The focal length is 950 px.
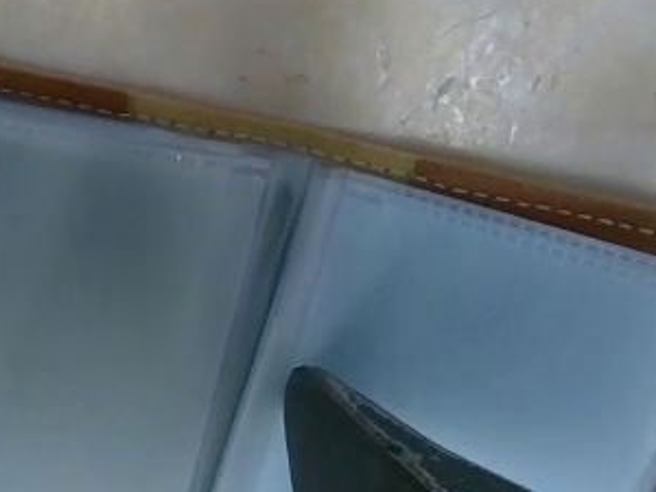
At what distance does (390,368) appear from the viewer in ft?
0.478

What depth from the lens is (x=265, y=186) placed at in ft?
0.440

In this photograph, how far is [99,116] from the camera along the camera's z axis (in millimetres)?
134

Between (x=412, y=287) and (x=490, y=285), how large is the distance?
0.011 meters

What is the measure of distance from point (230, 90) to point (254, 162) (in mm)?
17

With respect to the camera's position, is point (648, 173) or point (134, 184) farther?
point (648, 173)

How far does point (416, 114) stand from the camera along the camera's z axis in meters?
0.150

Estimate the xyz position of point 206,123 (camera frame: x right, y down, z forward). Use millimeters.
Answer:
(-19, -19, 144)

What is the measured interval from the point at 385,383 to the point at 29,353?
0.175ft

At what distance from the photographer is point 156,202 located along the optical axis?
132mm

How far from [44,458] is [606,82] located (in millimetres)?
102

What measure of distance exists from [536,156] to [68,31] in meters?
0.074

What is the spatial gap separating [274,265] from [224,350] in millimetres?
15

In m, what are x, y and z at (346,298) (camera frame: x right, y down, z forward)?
(0.002, 0.008, 0.141)

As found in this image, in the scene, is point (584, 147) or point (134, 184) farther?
point (584, 147)

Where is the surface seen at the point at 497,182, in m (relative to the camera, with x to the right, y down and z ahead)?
(0.025, -0.010, 0.155)

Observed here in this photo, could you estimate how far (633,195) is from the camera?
0.524ft

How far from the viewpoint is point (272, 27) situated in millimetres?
143

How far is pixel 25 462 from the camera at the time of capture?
14.2cm

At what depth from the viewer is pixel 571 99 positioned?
15.3 cm
